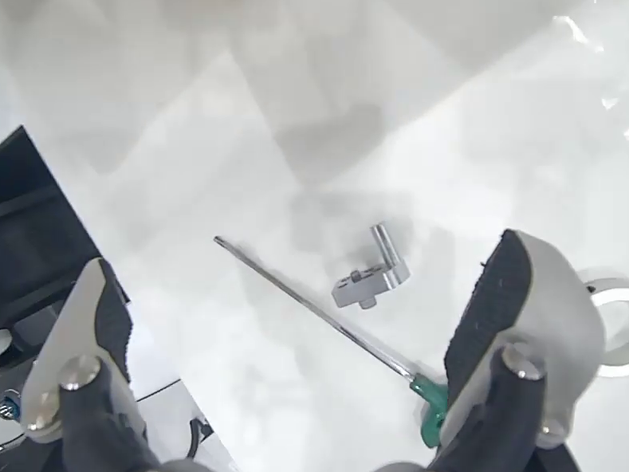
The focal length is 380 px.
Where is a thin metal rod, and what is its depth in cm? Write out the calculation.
Location: (363, 344)
Opposite edges: (214, 239), (414, 377)
Size in pixels = sqrt((414 - 214)^2 + (377 - 239)^2) = 243 px
True size ≈ 15.2 cm
Depth = focal length * true size / size in pixels = 380 * 15.2 / 243 = 23.8 cm
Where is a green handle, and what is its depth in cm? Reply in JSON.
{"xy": [434, 394], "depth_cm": 22.0}
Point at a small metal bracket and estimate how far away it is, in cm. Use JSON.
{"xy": [363, 285], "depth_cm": 21.1}
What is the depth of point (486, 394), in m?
0.074
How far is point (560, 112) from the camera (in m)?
0.185
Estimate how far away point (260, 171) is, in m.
0.232
